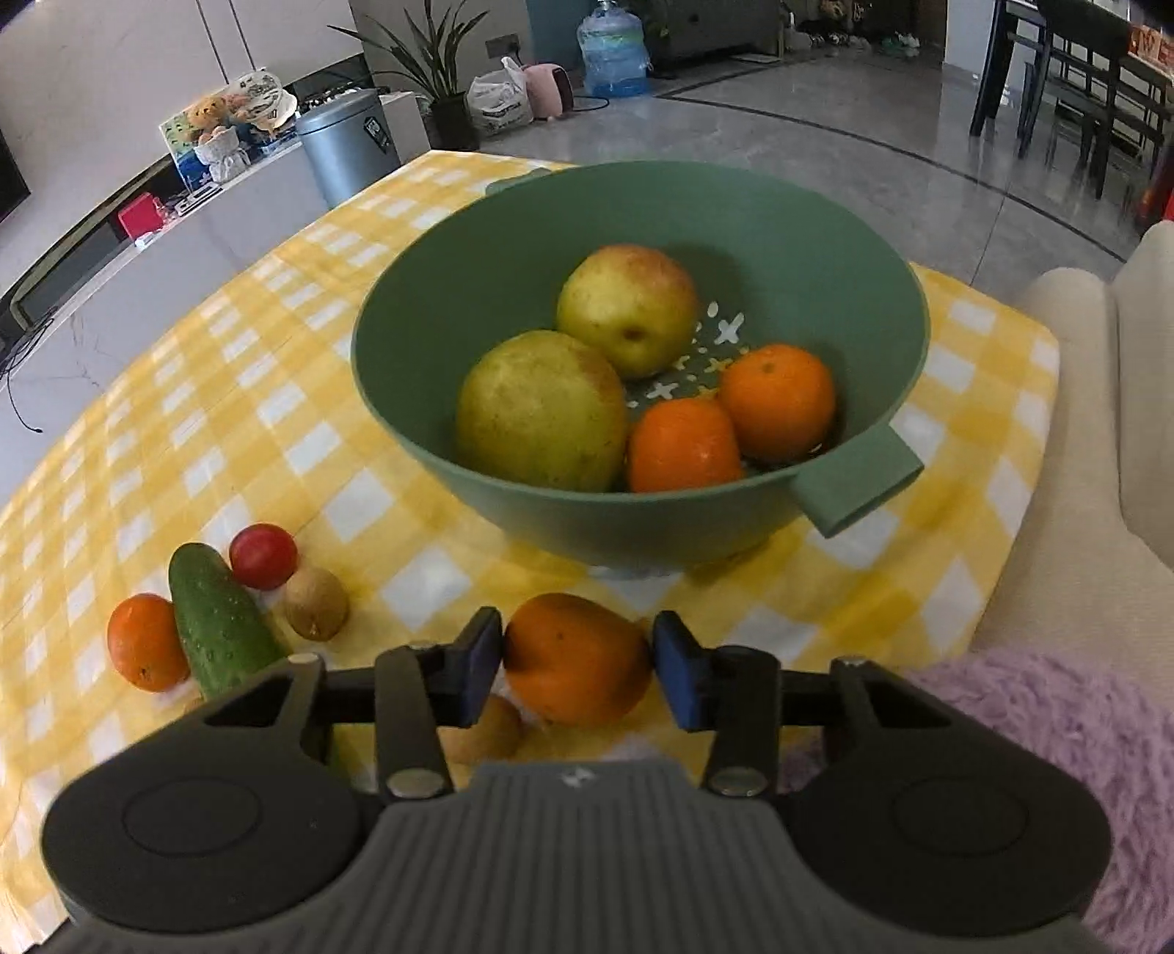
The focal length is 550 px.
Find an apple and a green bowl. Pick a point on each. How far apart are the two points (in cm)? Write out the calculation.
Apple: pixel (629, 303), depth ≈ 20.1 cm
Green bowl: pixel (780, 263), depth ≈ 21.6 cm
Difference across the image ≈ 7.5 cm
Depth difference = 21.6 - 20.1 = 1.5 cm
Distance = √(difference across the image² + depth difference²) = √(7.5² + 1.5²) = 7.6 cm
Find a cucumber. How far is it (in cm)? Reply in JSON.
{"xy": [226, 637], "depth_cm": 15.8}
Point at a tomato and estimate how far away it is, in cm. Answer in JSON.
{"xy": [263, 555], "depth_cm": 19.6}
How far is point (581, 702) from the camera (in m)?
0.119
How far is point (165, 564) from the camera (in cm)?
22.7
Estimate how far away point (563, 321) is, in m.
0.220
